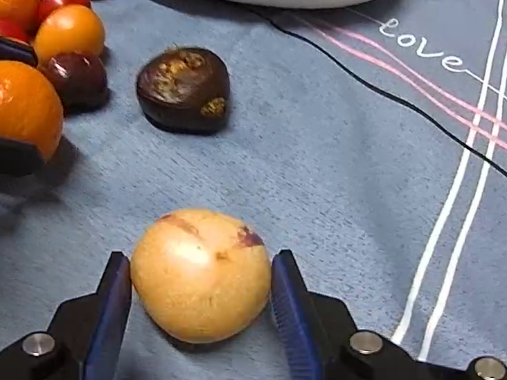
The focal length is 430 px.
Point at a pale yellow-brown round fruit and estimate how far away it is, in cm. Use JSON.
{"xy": [200, 270], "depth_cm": 10.7}
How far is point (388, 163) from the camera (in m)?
0.188
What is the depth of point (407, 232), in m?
0.165
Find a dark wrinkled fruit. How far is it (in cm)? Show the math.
Position in the image: (184, 85)
Endpoints: (136, 90), (229, 90)
Apparent size = 229 − 136 = 93 px
Physical size ≈ 4.2 cm
Distance from the camera = focal length × physical size / apparent size = 430 × 4.2 / 93 = 19.4 cm
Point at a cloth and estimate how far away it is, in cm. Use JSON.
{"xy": [392, 220], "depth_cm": 16.8}
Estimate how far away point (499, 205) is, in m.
0.173
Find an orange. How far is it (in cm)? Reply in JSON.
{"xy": [0, 98], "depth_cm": 13.6}
